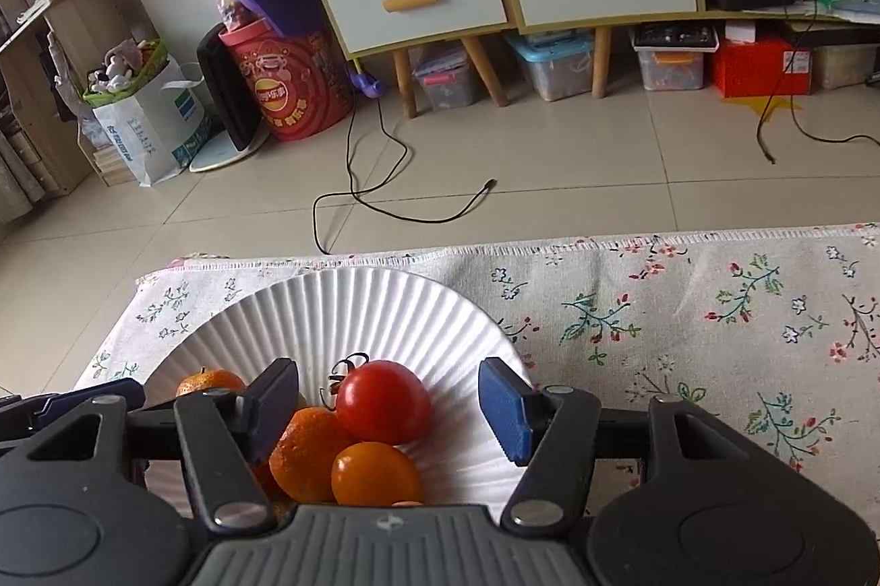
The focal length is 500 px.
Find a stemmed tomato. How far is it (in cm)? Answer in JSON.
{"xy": [384, 402], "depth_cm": 18.3}
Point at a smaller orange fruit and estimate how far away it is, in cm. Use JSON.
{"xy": [377, 475], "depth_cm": 16.3}
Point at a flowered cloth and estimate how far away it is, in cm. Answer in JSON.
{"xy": [729, 320], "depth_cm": 19.7}
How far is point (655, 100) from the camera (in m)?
0.906
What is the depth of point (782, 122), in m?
0.726
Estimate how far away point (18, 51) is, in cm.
149.3
